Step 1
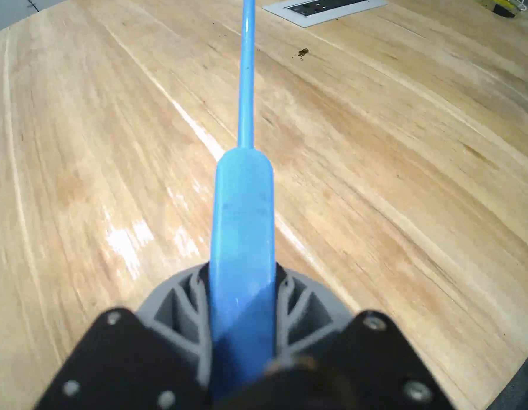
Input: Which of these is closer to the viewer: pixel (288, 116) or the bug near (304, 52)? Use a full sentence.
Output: Of the two, pixel (288, 116) and the bug near (304, 52), the one nearest the camera is pixel (288, 116).
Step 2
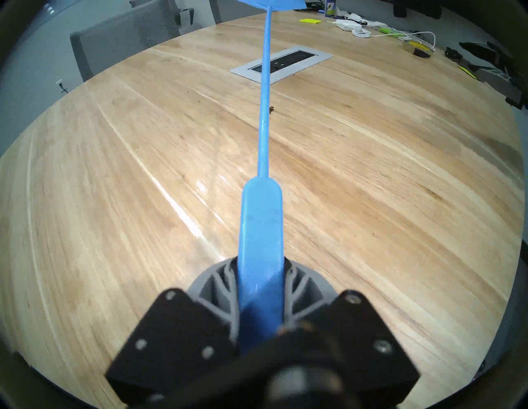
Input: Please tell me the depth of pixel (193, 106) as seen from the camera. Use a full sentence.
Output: Pixel (193, 106) lies at roughly 34.6 cm from the camera.
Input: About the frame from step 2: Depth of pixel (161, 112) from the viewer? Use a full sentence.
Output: Along the camera's viewing axis, pixel (161, 112) is 34.4 cm out.
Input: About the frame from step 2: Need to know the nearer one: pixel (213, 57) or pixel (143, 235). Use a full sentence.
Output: Looking at pixel (213, 57) and pixel (143, 235), what sits nearer the lens is pixel (143, 235).
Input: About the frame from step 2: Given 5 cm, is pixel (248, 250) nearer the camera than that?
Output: Nope
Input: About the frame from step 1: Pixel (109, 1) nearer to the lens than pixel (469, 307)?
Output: Nope
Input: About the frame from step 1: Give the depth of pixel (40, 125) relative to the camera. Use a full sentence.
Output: The camera is separated from pixel (40, 125) by 31.4 cm.
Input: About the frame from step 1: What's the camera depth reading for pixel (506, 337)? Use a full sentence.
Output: The camera sees pixel (506, 337) at a depth of 18.9 cm.
